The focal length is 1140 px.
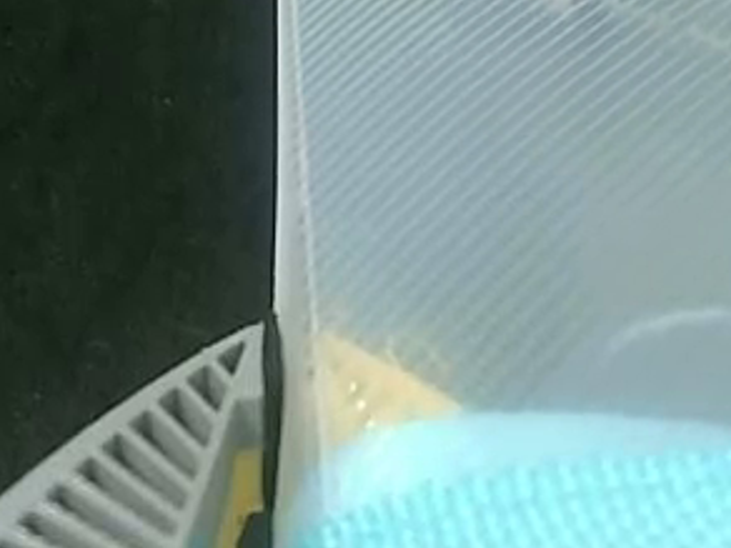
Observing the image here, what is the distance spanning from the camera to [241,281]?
0.839 ft

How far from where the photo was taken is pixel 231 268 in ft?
0.842

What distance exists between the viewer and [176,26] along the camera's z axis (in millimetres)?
251

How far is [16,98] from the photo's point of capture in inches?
9.83

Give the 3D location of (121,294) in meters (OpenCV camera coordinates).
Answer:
(-0.053, 0.004, 0.252)

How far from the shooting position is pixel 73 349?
0.252 meters

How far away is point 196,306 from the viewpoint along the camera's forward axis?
0.841 ft

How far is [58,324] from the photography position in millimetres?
252

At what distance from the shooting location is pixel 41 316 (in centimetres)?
25.3

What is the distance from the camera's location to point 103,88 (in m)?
0.250
